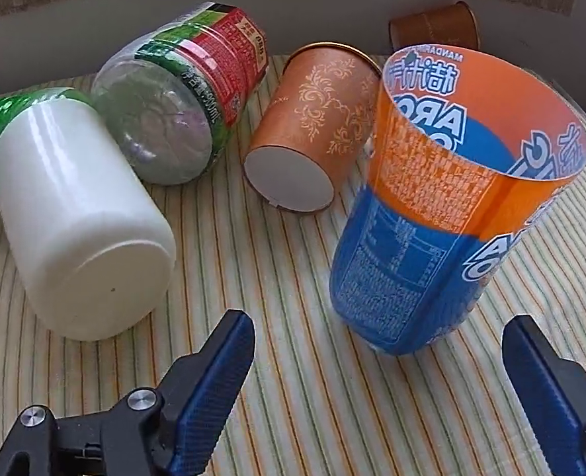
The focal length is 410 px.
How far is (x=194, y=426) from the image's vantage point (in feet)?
0.248

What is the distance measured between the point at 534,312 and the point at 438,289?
0.115 metres

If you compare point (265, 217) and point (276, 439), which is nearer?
point (276, 439)

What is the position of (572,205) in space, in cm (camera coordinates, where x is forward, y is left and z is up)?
(25.8, -21.2, 2.3)

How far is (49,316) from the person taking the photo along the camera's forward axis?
0.140 metres

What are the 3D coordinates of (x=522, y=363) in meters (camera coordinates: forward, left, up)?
(0.091, -0.058, -0.034)

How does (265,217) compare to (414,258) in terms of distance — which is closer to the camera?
(414,258)

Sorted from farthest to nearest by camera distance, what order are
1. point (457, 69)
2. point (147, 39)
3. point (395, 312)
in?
point (147, 39) > point (395, 312) > point (457, 69)

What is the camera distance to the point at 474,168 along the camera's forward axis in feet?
0.281

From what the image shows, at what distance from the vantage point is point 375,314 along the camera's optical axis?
0.495ft

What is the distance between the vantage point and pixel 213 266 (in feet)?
0.679

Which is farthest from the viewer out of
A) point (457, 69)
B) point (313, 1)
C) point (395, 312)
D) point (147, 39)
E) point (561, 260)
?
point (313, 1)

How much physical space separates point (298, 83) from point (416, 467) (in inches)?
7.87

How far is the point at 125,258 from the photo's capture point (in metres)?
0.146

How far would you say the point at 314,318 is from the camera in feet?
0.635

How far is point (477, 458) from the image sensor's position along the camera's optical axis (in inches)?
5.96

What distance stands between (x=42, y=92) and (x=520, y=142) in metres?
0.231

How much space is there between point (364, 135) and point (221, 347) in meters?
0.160

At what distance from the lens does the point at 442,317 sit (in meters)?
0.142

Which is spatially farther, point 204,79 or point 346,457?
point 204,79

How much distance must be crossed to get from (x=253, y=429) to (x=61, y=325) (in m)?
0.090

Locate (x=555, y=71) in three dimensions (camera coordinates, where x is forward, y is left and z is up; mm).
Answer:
(472, -377, 248)

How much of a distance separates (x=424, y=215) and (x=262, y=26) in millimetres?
330
